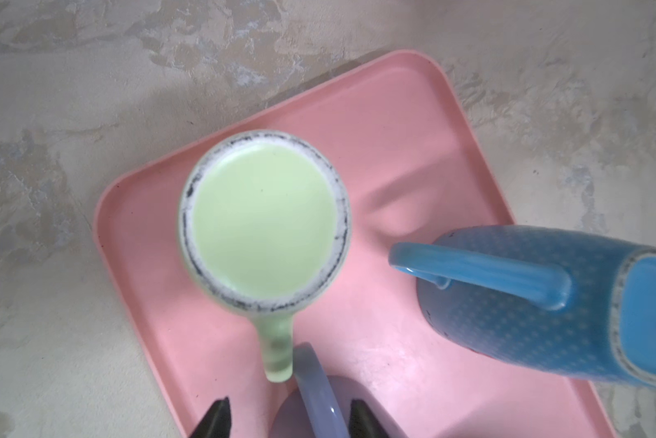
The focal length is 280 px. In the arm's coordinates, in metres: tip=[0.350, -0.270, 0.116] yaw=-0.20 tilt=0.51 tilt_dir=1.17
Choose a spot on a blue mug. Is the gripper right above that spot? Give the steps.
Blue mug: pixel (581, 305)
Where the gripper would land: (281, 363)
Offset right in the picture ≈ 0.122 m
Offset up in the picture ≈ 0.022 m
Picture right, in the arm's axes = (cos(yaw), sin(yaw)) = (cos(-0.20), sin(-0.20)) = (0.980, -0.199)
Picture up, in the arm's axes = (-sin(yaw), cos(yaw)) = (0.199, 0.980)
Move = offset right × picture right + offset up × picture up = 0.122 × (0.980, -0.199) + 0.022 × (0.199, 0.980) = (0.124, -0.003) m
Target = tip + move = (0.350, -0.270) + (0.124, -0.003) = (0.474, -0.273) m
Length of the move = √(0.124² + (-0.003)²) = 0.124 m
Lined up (within 0.02 m)? 0.124 ≥ 0.02, so no
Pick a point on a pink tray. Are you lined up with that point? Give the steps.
Pink tray: pixel (485, 415)
Where the gripper would land: (281, 363)
Offset right in the picture ≈ 0.160 m
Offset up in the picture ≈ -0.075 m
Picture right, in the arm's axes = (cos(yaw), sin(yaw)) = (cos(-0.20), sin(-0.20)) = (0.980, -0.199)
Picture up, in the arm's axes = (-sin(yaw), cos(yaw)) = (0.199, 0.980)
Move = offset right × picture right + offset up × picture up = 0.160 × (0.980, -0.199) + (-0.075) × (0.199, 0.980) = (0.142, -0.105) m
Target = tip + move = (0.350, -0.270) + (0.142, -0.105) = (0.492, -0.375) m
Length of the move = √(0.142² + (-0.105)²) = 0.177 m
Lined up (within 0.02 m)? 0.177 ≥ 0.02, so no
